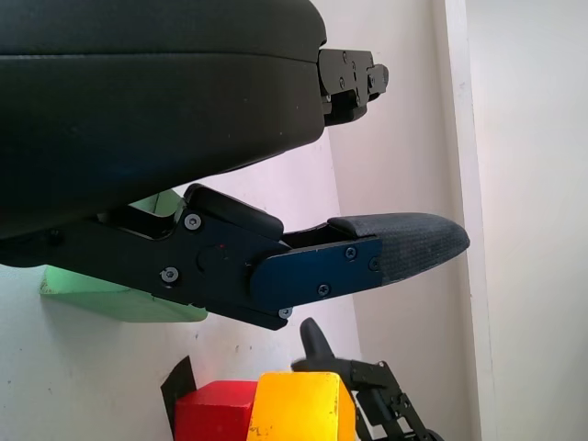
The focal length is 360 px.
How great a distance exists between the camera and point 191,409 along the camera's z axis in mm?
200

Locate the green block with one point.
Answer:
(118, 299)

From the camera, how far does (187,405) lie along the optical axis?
201mm

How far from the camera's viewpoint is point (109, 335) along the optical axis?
0.17 m

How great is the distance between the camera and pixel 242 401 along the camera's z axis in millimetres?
203

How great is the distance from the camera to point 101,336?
0.530ft
